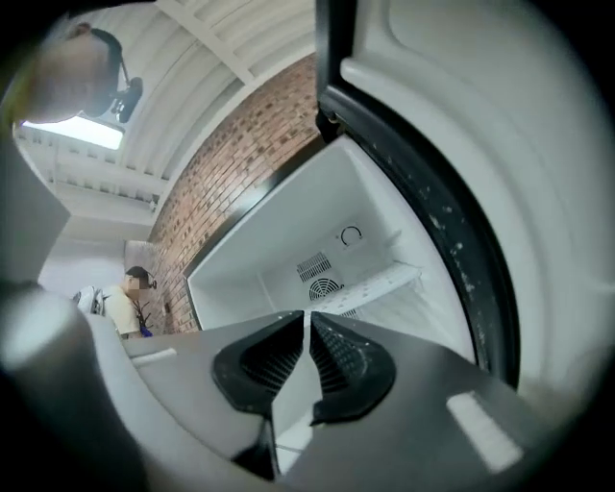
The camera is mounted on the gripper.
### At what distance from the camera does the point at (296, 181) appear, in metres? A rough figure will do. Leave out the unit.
0.16

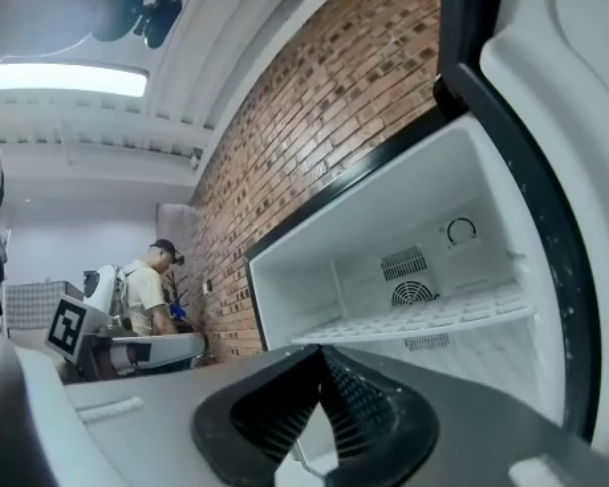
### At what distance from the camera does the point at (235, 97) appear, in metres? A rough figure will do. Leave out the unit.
1.32

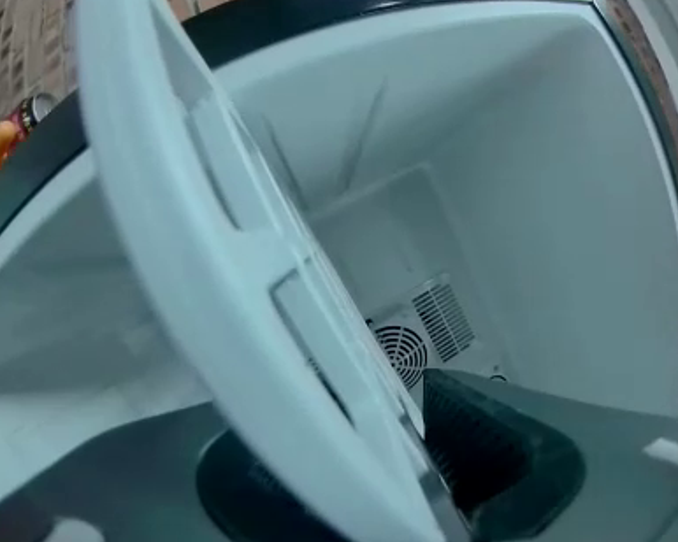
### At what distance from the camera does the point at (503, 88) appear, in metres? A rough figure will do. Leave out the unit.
0.12

